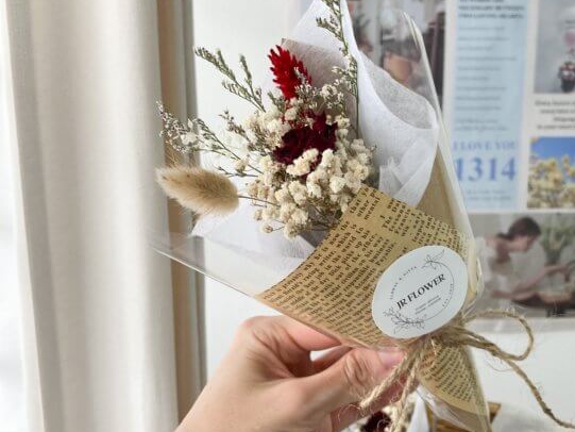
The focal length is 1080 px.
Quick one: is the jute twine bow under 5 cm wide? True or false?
false

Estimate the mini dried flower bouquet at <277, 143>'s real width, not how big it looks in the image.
about 10.4 cm

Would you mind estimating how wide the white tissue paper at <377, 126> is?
about 12.7 cm

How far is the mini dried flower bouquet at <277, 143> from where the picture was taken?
about 51.2 cm

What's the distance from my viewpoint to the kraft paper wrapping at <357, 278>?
about 51.8 cm

